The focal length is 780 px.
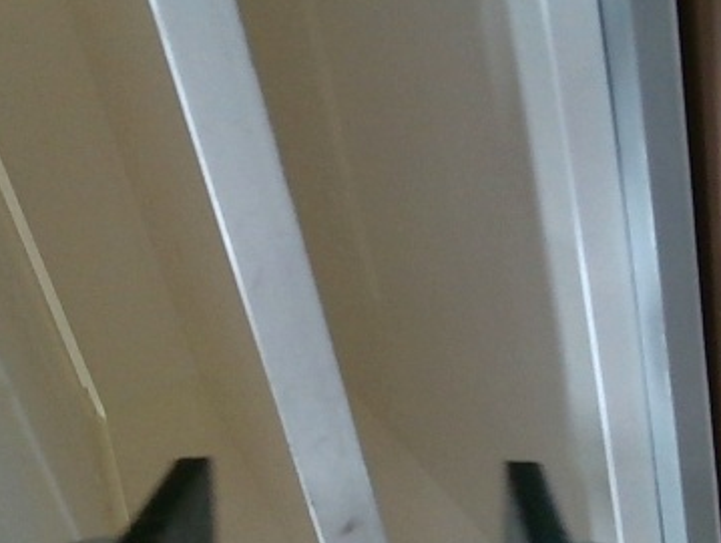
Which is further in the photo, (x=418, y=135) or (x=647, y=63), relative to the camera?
(x=418, y=135)

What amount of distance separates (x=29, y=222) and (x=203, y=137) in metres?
0.38

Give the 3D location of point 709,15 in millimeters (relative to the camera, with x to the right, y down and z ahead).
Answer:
(67, -49, 142)

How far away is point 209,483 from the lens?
6.55 inches

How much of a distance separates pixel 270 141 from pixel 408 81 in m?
0.11

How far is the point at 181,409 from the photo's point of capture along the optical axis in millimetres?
499

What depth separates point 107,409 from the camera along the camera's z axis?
0.51 m

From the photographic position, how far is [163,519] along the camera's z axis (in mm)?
136

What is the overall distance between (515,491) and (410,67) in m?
0.12

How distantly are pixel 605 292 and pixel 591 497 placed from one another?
6.5cm

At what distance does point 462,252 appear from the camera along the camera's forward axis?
0.23m

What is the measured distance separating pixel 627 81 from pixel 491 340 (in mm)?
109

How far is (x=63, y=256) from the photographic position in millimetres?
471

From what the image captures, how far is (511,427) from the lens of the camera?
9.84 inches

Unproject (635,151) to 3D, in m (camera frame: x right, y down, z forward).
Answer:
(0.055, -0.024, 0.152)

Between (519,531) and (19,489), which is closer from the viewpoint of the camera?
(519,531)

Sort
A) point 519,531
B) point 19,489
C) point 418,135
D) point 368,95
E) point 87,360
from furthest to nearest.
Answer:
point 87,360 > point 368,95 > point 418,135 > point 19,489 > point 519,531

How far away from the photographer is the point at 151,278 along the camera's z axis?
19.20 inches

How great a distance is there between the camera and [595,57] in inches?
5.75

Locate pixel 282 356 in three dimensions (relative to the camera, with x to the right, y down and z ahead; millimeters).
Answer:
(-13, 15, 137)

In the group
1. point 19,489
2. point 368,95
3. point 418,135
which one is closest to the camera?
point 19,489

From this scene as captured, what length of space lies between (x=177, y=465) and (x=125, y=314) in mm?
354

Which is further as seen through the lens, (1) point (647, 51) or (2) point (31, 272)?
(2) point (31, 272)
